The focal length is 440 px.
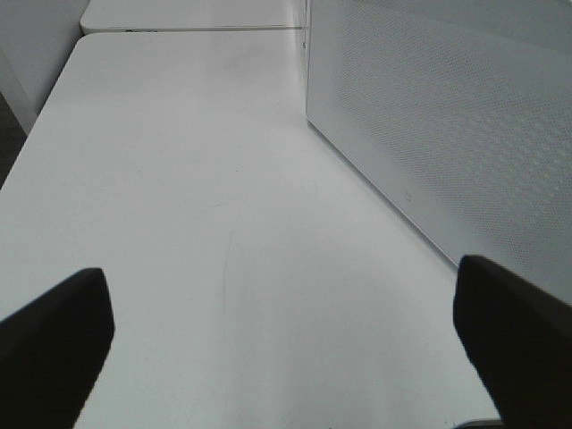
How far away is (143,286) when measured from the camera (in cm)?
41.0

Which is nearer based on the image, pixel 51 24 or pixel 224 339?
pixel 224 339

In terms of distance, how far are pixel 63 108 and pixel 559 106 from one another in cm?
55.8

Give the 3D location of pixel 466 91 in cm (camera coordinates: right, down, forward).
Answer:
(13.1, -7.5, 32.1)

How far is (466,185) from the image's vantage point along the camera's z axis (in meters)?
0.358

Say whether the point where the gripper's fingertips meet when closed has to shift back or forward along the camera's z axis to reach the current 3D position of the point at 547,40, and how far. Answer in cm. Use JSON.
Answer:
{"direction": "forward", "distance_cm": 13.5}

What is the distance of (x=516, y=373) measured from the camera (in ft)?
0.315

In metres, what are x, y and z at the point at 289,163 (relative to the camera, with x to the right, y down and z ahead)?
(0.006, -0.037, 0.514)

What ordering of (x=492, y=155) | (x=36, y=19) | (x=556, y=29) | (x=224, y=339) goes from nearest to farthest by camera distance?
(x=556, y=29) → (x=492, y=155) → (x=224, y=339) → (x=36, y=19)

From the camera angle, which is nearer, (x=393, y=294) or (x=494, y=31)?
(x=494, y=31)

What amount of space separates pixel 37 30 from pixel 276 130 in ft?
1.143

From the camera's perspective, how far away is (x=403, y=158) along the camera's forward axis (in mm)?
414

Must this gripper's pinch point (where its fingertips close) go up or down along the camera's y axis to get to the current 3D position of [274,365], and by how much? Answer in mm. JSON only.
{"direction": "down", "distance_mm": 108}

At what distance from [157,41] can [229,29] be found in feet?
0.375

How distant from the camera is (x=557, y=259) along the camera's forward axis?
0.310 meters

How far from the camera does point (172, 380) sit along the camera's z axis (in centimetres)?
35.4

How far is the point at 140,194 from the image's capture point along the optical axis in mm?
484

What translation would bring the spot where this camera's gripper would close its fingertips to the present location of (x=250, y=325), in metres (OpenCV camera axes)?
(-0.029, 0.082, 0.263)

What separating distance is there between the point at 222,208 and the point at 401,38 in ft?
0.790

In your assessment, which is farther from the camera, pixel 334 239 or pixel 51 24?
pixel 51 24

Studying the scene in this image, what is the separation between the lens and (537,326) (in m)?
0.088

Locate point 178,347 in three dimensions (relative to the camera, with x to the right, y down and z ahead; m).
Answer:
(-0.089, 0.128, 0.372)

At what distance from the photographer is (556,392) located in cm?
8.2

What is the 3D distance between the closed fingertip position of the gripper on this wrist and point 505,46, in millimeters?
246

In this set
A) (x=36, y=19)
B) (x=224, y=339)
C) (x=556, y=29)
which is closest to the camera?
(x=556, y=29)

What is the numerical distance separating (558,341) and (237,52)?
2.126ft

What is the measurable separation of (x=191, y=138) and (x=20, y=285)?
0.241 meters
